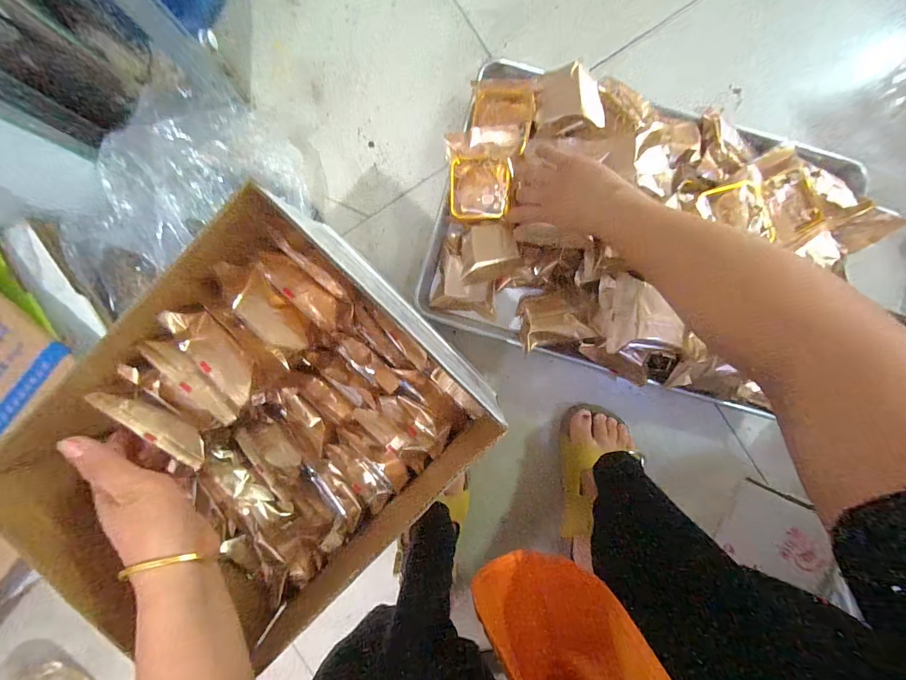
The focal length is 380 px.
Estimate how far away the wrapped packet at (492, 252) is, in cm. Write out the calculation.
Edge pixels: (490, 221), (490, 281)
Actual size ≈ 9.1 cm
Size in the image = 281 - 221 = 60 px
Distance = focal length · actual size / size in the image = 380 · 9.1 / 60 = 57.6 cm
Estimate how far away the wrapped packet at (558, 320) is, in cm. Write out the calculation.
Edge pixels: (520, 324), (593, 312)
Actual size ≈ 11.1 cm
Size in the image = √((593 - 520)² + (324 - 312)²) = 74 px
Distance = focal length · actual size / size in the image = 380 · 11.1 / 74 = 57.0 cm
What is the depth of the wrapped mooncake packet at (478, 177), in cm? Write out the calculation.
Edge pixels: (482, 132), (482, 222)
Actual size ≈ 13.3 cm
Size in the image = 222 - 132 = 90 px
Distance = focal length · actual size / size in the image = 380 · 13.3 / 90 = 56.2 cm
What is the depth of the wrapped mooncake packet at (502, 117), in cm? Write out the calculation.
Edge pixels: (510, 80), (510, 155)
Actual size ≈ 10.9 cm
Size in the image = 155 - 80 = 75 px
Distance = focal length · actual size / size in the image = 380 · 10.9 / 75 = 55.2 cm
